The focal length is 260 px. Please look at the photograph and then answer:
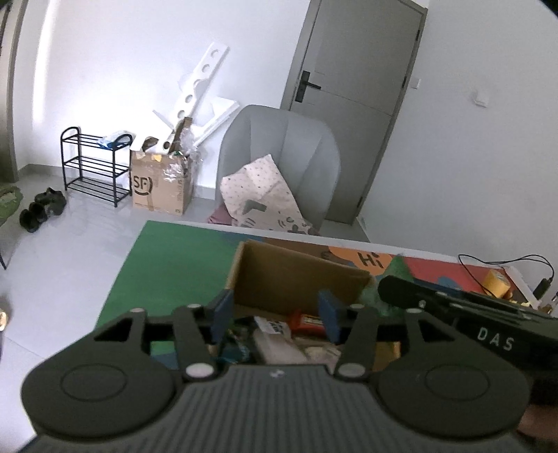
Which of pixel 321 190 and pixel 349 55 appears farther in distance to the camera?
pixel 349 55

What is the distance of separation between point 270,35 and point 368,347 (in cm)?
187.1

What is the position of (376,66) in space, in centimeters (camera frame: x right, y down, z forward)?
(73.0, -121.3, 150.4)

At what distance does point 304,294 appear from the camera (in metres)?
0.303

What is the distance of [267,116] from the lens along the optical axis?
3.158 ft

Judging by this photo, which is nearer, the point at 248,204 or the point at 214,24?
the point at 248,204

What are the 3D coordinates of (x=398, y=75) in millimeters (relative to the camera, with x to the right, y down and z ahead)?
(925, -1192, 1534)

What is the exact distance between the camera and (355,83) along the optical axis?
5.188 feet

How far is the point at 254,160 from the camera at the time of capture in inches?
38.75

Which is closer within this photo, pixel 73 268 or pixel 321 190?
pixel 321 190

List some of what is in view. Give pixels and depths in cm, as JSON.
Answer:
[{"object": "open brown cardboard box", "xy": [296, 279], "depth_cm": 29.2}]

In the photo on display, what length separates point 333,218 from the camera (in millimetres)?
2203

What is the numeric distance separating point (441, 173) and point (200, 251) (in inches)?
55.20

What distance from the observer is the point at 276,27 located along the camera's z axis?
4.369 feet

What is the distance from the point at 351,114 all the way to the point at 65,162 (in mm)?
2276

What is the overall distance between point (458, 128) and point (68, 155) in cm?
282.7

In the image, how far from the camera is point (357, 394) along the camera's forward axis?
49 millimetres

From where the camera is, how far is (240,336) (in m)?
0.246
